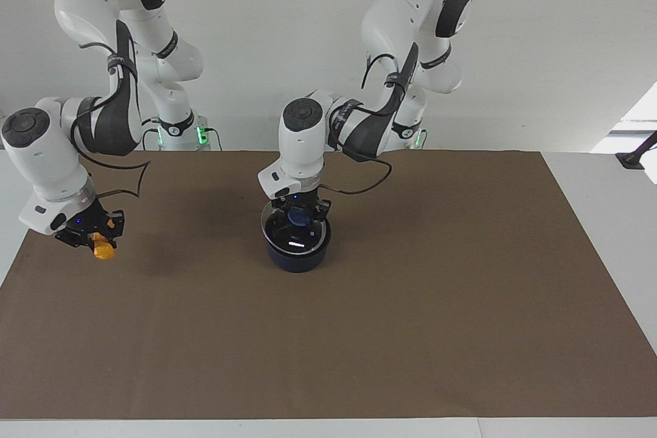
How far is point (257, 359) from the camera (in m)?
0.845
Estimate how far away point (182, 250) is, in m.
1.015
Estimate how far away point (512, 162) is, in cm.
122.1
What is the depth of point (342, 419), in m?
0.777
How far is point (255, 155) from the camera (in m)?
1.231
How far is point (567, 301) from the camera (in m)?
0.944
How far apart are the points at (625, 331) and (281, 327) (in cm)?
83.1
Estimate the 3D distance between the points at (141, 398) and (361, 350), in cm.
49.4
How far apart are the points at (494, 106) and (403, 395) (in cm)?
166.7
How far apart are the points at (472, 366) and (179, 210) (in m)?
0.852
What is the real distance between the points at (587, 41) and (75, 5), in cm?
198.1
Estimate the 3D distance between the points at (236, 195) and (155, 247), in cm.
28.0
